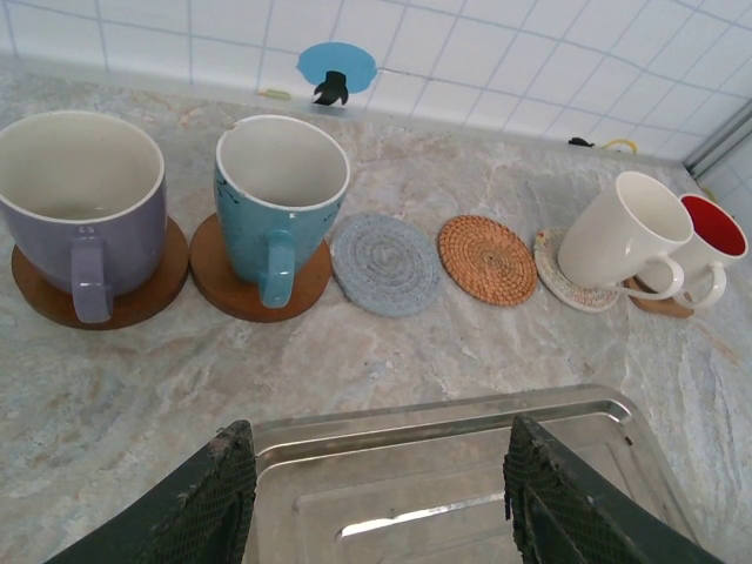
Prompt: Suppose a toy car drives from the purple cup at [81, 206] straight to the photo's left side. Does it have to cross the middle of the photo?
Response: No.

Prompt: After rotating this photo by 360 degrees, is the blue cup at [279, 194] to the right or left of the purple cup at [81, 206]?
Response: Right.

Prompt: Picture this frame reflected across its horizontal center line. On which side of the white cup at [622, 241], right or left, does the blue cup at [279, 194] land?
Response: Left.

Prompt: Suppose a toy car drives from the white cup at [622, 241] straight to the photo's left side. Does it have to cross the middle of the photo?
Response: Yes.

